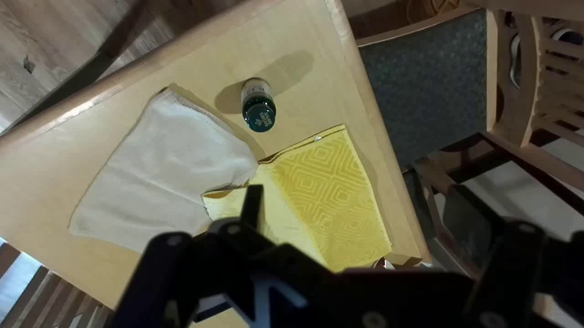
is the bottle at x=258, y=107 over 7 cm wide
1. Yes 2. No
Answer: 2
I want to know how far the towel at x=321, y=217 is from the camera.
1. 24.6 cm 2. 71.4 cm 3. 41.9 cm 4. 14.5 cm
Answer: 2
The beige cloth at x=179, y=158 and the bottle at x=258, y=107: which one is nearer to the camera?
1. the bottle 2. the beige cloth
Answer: 1
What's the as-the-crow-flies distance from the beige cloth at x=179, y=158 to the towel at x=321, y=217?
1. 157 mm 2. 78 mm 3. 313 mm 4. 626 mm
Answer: 3
